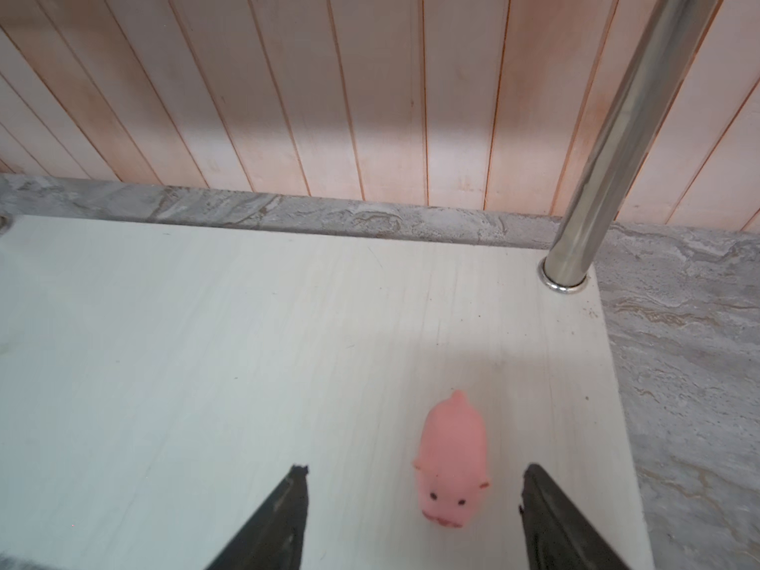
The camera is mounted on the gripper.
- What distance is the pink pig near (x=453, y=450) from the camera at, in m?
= 0.141
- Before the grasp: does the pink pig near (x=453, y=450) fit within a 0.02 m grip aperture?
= No
